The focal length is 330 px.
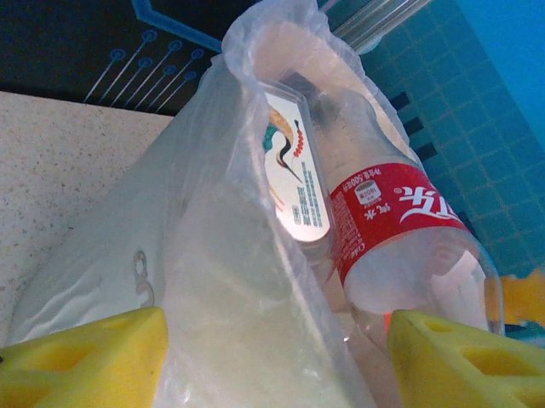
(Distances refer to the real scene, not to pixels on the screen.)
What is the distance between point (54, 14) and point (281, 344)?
0.362 m

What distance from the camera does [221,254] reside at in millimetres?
89

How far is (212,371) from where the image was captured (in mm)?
95

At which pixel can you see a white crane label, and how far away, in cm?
[294,170], 14.7 cm

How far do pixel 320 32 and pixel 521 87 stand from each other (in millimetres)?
363

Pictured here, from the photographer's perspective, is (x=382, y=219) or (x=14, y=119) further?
(x=14, y=119)

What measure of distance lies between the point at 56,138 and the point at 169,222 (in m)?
0.344

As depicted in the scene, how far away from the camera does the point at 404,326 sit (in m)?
0.083

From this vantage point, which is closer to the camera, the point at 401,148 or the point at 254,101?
the point at 254,101

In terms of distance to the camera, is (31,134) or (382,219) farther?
(31,134)

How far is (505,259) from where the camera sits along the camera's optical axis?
0.443 metres

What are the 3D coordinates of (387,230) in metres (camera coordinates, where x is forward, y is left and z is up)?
(0.138, -0.048, -0.011)

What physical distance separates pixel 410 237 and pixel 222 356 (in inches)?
3.38

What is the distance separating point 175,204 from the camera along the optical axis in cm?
10.7

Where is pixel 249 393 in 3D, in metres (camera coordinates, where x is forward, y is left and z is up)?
(0.089, 0.006, -0.051)

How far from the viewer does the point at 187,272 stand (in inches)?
3.80

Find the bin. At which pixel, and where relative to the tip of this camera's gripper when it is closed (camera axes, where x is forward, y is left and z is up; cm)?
(213,280), offset (-0.2, 1.7, 1.3)

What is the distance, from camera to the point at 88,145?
0.396m

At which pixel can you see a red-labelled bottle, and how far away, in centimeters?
[396, 217], 14.0 centimeters

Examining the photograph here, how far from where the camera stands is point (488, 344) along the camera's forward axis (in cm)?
6.9
